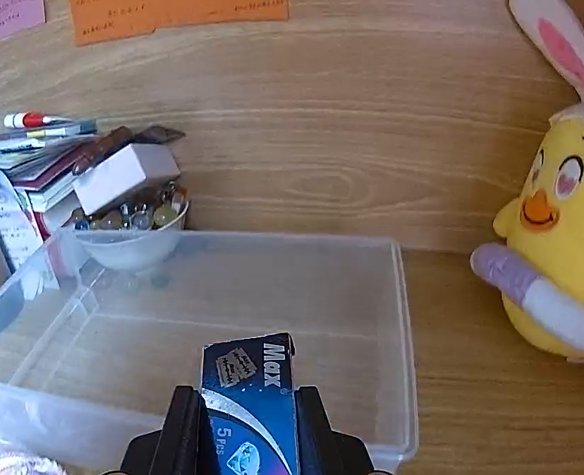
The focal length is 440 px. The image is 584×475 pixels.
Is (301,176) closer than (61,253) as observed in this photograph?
No

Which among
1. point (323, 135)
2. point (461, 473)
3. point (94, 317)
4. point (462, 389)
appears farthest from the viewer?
point (323, 135)

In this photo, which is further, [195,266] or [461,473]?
[195,266]

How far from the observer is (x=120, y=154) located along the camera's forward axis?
339 millimetres

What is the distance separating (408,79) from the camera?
1.100ft

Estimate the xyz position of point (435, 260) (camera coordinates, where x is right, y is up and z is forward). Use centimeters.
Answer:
(13.5, -1.8, 39.5)

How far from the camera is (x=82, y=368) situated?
0.283m

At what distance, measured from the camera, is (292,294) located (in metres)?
0.311

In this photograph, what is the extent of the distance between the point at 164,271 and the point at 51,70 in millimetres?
256

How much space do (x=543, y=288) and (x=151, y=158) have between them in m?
0.316

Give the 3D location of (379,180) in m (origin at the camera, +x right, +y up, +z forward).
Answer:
(0.079, 0.052, 0.384)

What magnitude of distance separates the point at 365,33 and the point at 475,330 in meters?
0.247

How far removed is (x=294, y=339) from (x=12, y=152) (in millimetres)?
280

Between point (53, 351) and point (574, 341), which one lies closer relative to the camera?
point (574, 341)

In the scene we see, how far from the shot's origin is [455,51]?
12.39 inches

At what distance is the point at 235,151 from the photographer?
15.58 inches

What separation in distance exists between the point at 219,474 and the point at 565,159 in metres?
0.269

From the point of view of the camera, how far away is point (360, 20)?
319mm

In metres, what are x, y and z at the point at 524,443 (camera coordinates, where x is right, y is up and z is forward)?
(0.148, -0.119, 0.220)

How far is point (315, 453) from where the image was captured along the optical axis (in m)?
0.083

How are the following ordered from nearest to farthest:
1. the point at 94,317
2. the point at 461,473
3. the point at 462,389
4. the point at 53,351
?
the point at 461,473 < the point at 462,389 < the point at 53,351 < the point at 94,317

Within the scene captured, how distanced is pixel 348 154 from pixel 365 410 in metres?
0.218

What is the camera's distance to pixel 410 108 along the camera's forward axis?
0.347 meters
